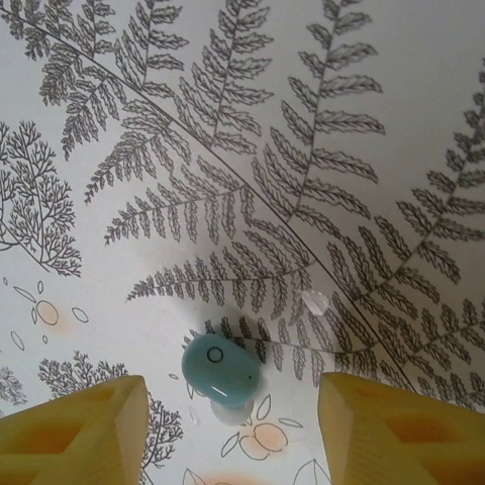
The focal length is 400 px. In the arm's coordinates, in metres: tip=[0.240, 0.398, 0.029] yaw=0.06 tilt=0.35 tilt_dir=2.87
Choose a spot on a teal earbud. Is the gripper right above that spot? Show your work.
Teal earbud: pixel (219, 369)
Going straight down, the gripper lands at: (244, 369)
Error right in the picture ~ -0.006 m
Error up in the picture ~ 0.000 m
Picture right, in the arm's axes = (cos(yaw), sin(yaw)) = (cos(0.06), sin(0.06)) = (0.998, 0.060)
Picture up, in the arm's axes = (-sin(yaw), cos(yaw)) = (-0.060, 0.998)
Move = error right * picture right + error up * picture up = -0.006 * (0.998, 0.060) + 0.000 * (-0.060, 0.998) = (-0.006, 0.000) m
New position = tip + move = (0.240, 0.398) + (-0.006, 0.000) = (0.234, 0.398) m
Distance to move = sqrt((-0.006)**2 + 0.000**2) = 0.006 m
Lined up (within 0.02 m)? 0.006 < 0.02, so yes
